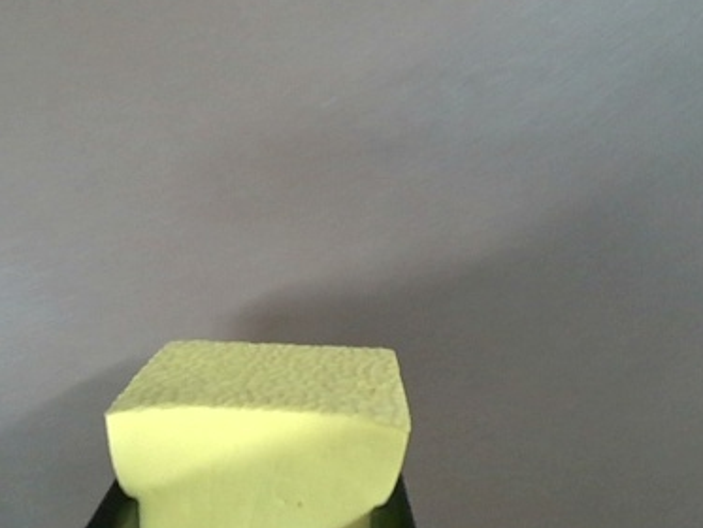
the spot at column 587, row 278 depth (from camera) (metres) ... 0.259
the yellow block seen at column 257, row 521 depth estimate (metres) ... 0.137
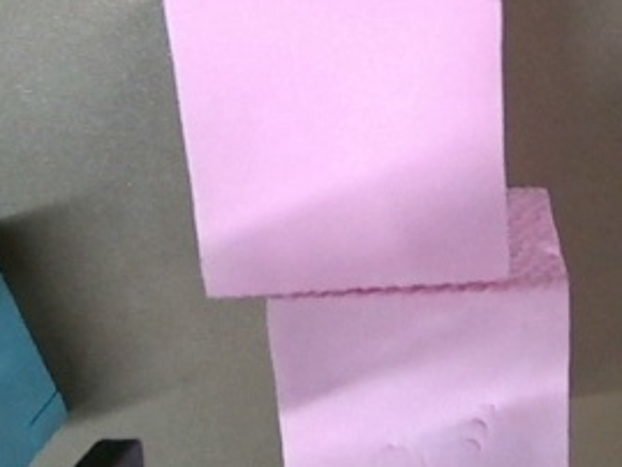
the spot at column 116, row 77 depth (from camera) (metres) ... 0.232
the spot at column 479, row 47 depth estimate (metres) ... 0.155
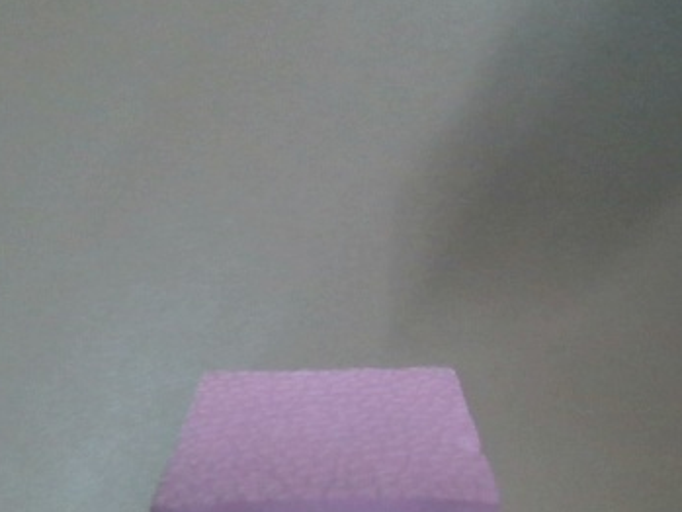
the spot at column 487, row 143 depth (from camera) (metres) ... 0.310
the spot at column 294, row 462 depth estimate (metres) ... 0.137
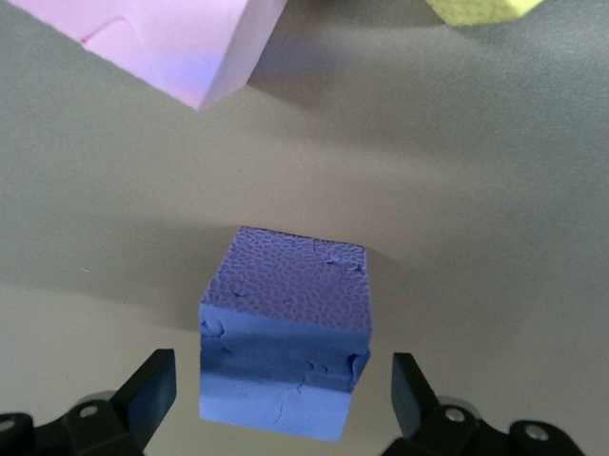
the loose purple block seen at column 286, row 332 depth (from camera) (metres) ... 0.130
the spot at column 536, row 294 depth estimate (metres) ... 0.185
